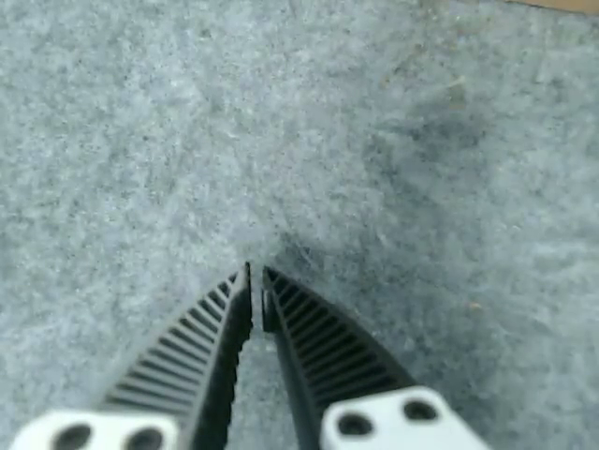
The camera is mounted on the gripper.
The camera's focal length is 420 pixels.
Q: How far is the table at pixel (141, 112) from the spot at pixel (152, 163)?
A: 0.8 inches
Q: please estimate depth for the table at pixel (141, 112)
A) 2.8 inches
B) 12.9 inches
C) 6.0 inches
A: C
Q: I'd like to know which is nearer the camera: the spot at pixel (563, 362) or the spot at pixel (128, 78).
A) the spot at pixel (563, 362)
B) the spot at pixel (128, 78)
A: A
